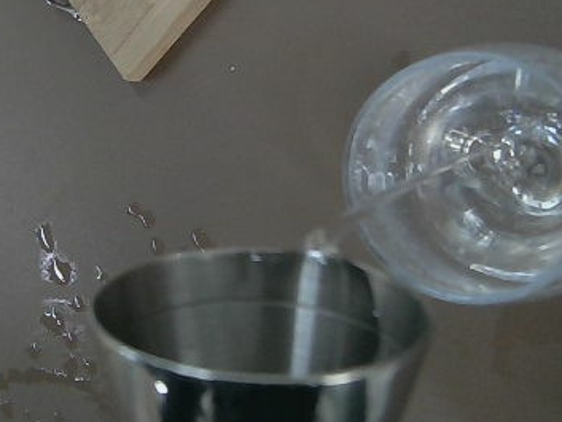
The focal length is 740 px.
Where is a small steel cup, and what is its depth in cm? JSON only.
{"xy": [215, 397], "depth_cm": 17.2}
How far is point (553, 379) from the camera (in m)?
0.350
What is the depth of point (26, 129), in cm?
55.4
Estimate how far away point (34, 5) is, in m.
0.548
